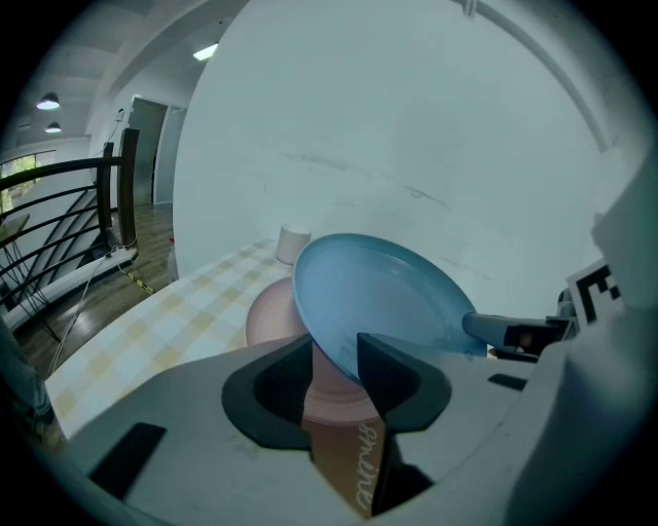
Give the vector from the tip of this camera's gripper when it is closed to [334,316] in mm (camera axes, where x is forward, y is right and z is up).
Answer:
(31, -5, 1)

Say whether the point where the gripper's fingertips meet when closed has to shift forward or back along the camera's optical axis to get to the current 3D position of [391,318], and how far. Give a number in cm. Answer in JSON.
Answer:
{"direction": "forward", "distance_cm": 4.6}

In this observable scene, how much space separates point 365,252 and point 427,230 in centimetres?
33.4

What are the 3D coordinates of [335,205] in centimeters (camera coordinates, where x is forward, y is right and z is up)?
(44.0, 1.1, 16.2)

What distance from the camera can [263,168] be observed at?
16.87 inches

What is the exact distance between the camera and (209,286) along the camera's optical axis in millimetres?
243

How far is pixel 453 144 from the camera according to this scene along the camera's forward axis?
1.030ft

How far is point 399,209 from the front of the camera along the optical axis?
1.355 feet

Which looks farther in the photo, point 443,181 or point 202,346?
point 443,181

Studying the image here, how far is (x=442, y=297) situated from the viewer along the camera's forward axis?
0.18 metres

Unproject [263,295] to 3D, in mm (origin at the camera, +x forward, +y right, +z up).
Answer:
(227, -106, -54)

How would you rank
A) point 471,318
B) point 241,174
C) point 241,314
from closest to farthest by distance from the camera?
point 471,318, point 241,314, point 241,174

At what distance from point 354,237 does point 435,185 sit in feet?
1.20

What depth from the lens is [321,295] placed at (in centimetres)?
14.7

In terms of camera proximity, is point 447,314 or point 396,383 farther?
point 447,314

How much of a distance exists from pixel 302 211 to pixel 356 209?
16.2cm

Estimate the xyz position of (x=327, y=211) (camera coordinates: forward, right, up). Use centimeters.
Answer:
(44.8, -1.3, 14.9)

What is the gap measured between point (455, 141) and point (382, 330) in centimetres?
54.6

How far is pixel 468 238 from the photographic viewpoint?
402 mm

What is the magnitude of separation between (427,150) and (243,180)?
580 millimetres

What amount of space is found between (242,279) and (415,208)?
48.2 centimetres

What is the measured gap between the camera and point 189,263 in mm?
625

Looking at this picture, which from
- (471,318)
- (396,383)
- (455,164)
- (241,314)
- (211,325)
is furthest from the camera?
(455,164)

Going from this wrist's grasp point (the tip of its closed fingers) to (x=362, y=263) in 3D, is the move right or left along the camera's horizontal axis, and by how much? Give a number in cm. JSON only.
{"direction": "right", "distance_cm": 3.0}

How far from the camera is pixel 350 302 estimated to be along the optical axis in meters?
0.15

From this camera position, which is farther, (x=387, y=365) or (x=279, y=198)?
(x=279, y=198)

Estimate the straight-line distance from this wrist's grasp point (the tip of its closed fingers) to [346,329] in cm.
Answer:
3.1
